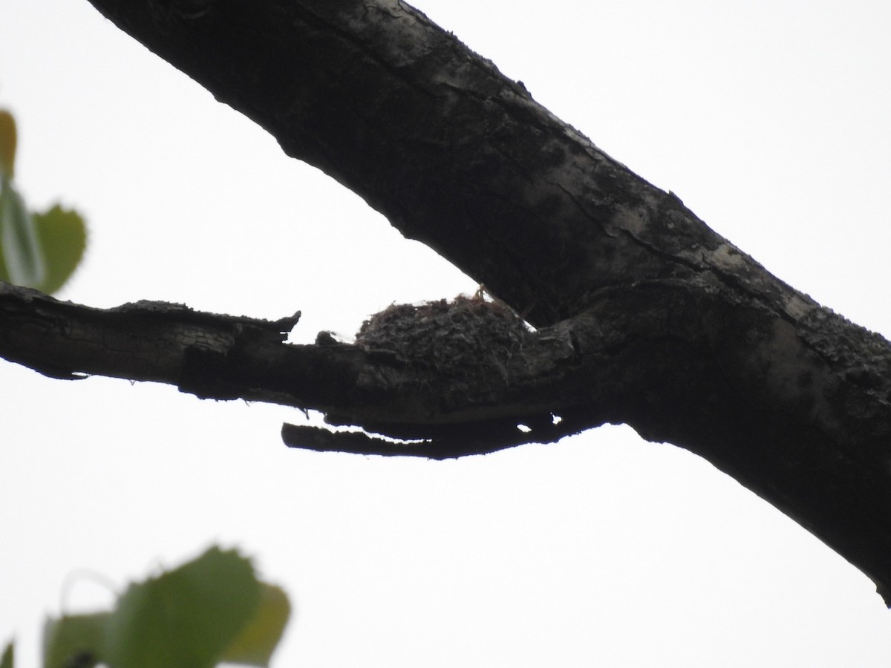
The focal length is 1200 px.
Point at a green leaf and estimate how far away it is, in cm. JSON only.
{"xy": [59, 245], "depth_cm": 50.2}
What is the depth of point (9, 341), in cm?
70.1
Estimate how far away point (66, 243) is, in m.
0.502
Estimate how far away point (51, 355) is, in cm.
72.0
